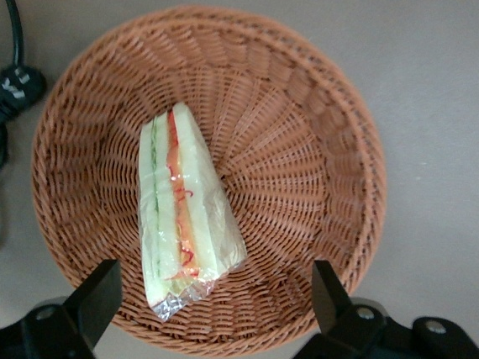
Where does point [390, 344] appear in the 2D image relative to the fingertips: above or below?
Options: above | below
below
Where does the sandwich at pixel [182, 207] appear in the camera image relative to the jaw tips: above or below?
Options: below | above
above
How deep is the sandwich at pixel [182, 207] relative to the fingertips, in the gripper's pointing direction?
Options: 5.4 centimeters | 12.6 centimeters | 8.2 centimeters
5.4 centimeters
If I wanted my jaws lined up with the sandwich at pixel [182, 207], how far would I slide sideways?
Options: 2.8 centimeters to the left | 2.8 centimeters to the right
2.8 centimeters to the left
